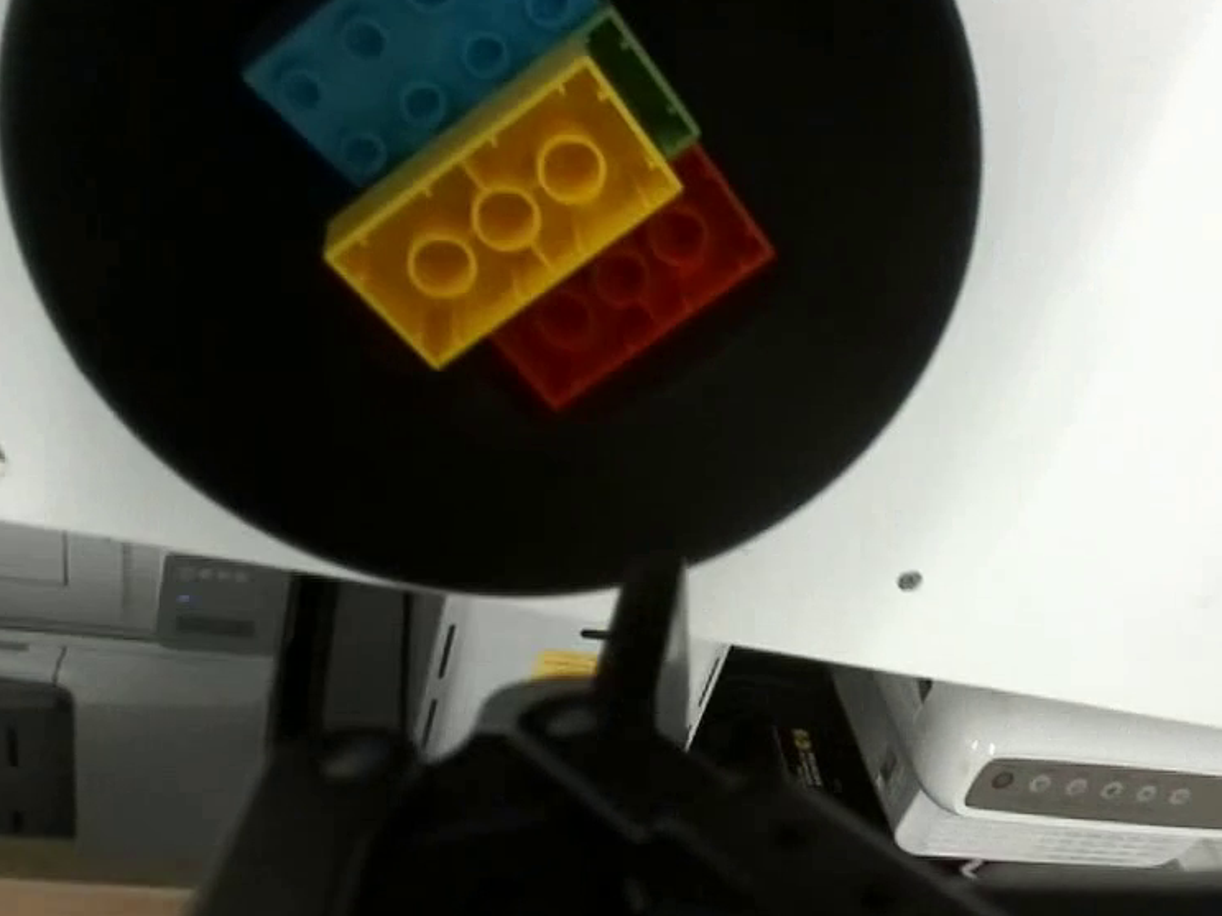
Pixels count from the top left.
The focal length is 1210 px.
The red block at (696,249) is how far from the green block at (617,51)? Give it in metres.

Around 0.045 metres.

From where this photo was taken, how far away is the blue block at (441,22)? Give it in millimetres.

Looks like 237 millimetres.

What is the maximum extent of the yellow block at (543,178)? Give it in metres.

I'd guess 0.067 metres.

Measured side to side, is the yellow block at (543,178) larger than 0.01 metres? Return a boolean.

True

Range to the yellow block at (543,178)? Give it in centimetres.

24.2 centimetres or so.

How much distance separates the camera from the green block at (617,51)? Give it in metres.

0.247 metres, roughly.

